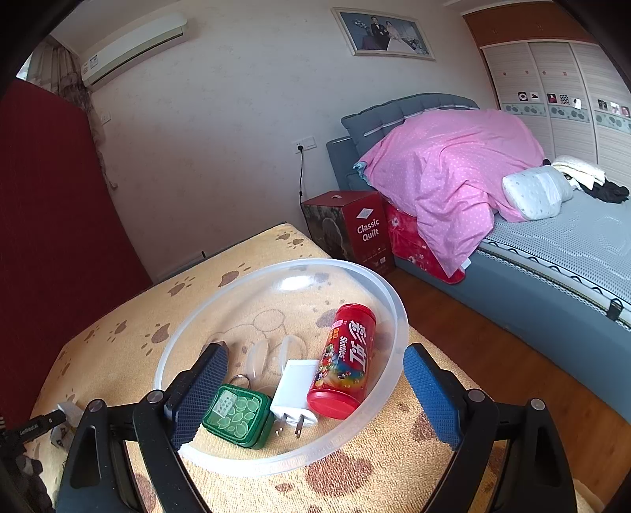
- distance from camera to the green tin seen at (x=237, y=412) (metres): 0.142
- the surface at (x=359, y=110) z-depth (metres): 1.529
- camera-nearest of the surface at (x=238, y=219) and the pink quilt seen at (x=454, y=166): pink quilt seen at (x=454, y=166)
